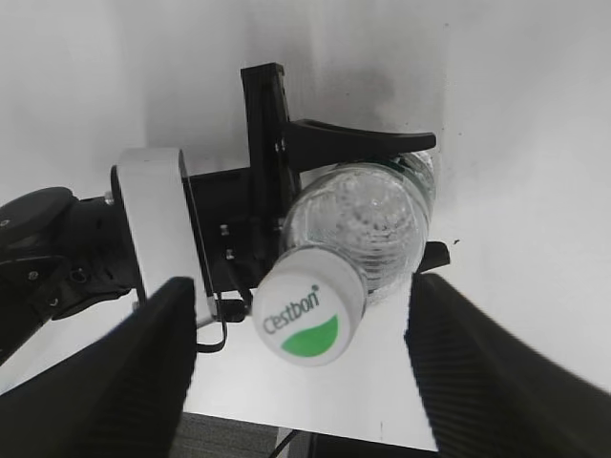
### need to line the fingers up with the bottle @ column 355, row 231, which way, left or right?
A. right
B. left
A

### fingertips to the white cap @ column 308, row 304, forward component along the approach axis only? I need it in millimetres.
10 mm

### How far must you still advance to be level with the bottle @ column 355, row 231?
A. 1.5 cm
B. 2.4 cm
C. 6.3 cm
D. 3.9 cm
C

